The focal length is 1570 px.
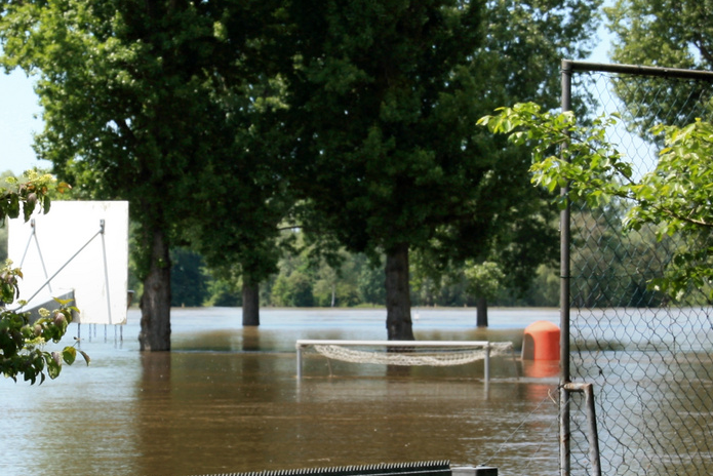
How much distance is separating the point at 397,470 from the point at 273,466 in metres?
11.5

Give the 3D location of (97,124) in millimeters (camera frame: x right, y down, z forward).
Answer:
(-7305, -3221, 44180)

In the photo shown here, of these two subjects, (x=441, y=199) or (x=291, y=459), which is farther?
(x=441, y=199)

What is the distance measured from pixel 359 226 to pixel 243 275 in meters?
4.48

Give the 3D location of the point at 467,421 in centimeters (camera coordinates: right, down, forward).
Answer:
(180, 299, 2584)

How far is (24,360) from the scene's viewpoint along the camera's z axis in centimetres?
437

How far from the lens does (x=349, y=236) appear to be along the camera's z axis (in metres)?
48.2

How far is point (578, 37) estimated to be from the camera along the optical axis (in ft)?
237

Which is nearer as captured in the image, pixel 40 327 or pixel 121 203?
pixel 40 327

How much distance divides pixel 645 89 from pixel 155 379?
2601 centimetres

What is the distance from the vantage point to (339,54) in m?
45.6

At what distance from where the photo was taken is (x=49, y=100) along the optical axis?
43.8m

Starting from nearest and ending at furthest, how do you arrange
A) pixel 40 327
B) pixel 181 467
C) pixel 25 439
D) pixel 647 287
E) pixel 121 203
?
pixel 40 327, pixel 647 287, pixel 181 467, pixel 25 439, pixel 121 203

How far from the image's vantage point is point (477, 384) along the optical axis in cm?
3583

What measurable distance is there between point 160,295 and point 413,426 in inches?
946

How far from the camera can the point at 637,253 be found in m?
8.67

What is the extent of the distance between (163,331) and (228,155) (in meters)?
6.11

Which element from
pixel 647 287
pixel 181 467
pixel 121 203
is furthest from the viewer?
pixel 121 203

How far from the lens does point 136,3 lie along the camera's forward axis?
147ft

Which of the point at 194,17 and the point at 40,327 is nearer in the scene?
the point at 40,327

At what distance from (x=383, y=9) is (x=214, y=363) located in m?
11.1

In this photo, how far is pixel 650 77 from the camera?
27.8ft

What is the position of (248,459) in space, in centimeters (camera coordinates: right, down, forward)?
(-134, 276, 1947)
